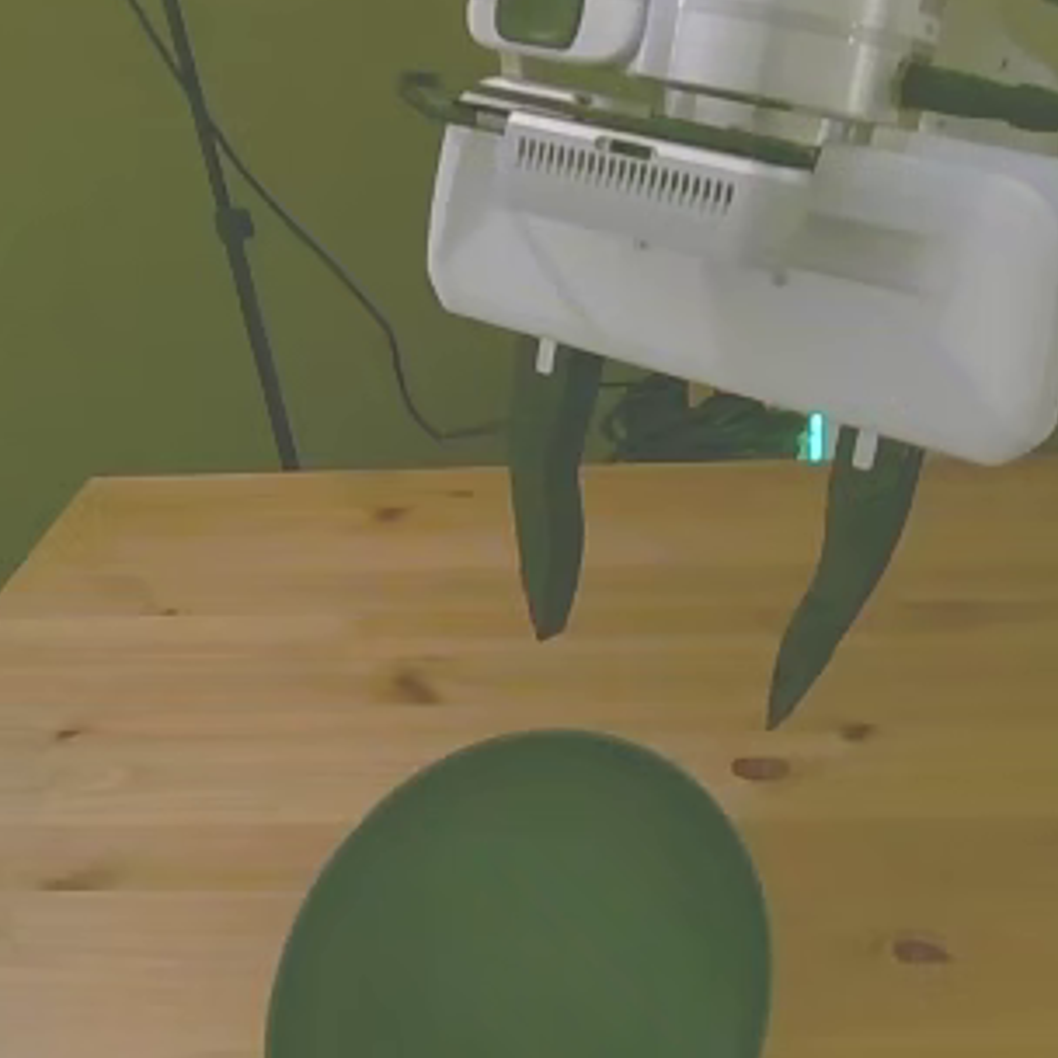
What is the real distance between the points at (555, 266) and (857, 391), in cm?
10.4
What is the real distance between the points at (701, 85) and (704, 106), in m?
0.005
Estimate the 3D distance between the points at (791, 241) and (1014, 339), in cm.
6.8
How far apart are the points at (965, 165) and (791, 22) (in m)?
0.06
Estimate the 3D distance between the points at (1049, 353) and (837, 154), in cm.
7.7
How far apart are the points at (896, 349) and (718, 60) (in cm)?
8.7
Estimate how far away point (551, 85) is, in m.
0.39
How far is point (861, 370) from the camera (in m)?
0.37
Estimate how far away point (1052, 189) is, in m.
0.34
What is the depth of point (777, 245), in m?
0.37
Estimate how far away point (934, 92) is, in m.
0.36
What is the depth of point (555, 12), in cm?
37.4
